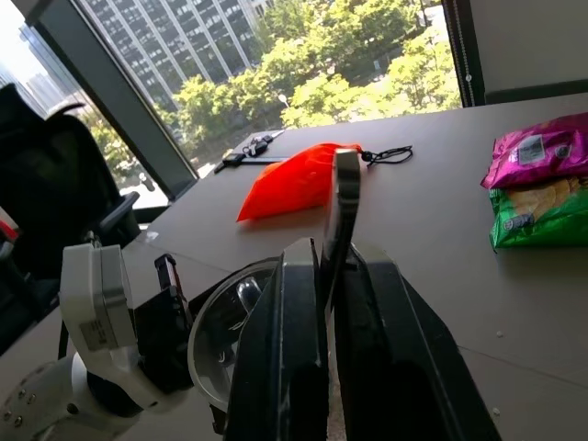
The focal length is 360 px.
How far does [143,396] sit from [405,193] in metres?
0.37

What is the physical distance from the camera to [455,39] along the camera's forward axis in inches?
26.39

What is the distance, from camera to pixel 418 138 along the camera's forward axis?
557 millimetres

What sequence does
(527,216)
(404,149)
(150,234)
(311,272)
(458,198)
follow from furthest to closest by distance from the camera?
(150,234), (404,149), (458,198), (527,216), (311,272)

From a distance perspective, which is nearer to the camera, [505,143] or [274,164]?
[505,143]

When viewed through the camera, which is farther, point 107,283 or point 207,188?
point 207,188

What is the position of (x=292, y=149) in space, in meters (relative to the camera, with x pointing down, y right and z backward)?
(-0.168, -0.009, -0.757)

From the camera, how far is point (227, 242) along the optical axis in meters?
0.57

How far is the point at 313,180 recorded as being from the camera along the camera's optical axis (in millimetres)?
510

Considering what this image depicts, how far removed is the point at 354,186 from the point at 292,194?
468 mm

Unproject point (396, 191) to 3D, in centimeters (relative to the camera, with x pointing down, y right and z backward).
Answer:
(-5.0, 13.0, -47.9)

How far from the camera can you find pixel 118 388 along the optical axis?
0.23 metres

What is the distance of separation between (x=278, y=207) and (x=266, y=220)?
0.03 metres

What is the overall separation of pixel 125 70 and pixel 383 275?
1526 millimetres

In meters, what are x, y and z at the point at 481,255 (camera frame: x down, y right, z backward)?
(0.024, 0.176, -0.349)

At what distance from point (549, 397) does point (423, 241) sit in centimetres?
18.3

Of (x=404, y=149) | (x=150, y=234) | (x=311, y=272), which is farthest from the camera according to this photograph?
(x=150, y=234)

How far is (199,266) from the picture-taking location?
0.55 meters

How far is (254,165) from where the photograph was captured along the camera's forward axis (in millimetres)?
784

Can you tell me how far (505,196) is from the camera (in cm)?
35.6

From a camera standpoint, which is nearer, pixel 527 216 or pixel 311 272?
pixel 311 272

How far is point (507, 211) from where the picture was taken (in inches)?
13.43

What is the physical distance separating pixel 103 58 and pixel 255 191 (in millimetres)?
1084
